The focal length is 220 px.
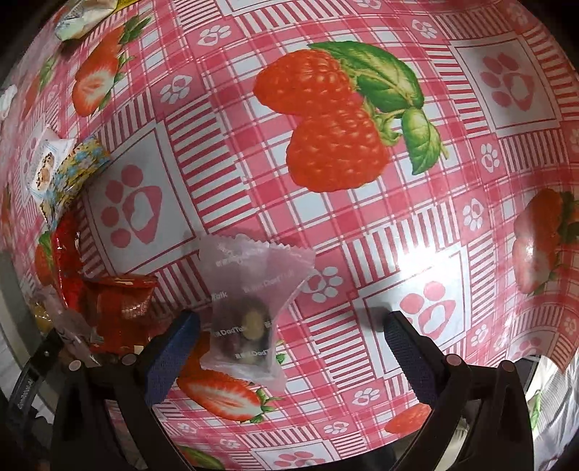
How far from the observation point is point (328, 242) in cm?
9.9

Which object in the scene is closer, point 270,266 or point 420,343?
point 420,343

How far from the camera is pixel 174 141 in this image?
88 mm

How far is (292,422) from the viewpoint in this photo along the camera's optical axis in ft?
0.432

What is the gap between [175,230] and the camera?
9.8 cm

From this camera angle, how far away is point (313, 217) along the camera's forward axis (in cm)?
9.7

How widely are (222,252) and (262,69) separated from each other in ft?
0.290

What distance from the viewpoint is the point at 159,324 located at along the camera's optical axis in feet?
0.359

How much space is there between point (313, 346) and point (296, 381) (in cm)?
3.0

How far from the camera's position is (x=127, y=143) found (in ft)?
0.285

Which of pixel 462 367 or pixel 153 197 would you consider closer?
pixel 462 367

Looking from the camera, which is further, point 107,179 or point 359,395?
point 359,395

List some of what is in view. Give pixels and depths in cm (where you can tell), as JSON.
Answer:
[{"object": "translucent pink nut packet", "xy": [250, 308], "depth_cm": 9.6}, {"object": "floral packet", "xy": [72, 174]}, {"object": "red packet", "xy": [119, 308], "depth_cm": 9.8}]

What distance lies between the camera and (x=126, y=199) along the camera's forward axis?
0.094 metres

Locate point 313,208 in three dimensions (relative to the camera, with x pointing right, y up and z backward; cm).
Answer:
(1.0, 1.7, -9.6)

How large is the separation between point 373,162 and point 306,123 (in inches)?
1.34

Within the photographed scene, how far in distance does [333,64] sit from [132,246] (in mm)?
138

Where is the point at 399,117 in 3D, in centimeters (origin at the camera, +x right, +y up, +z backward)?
(5.2, 6.2, -8.4)
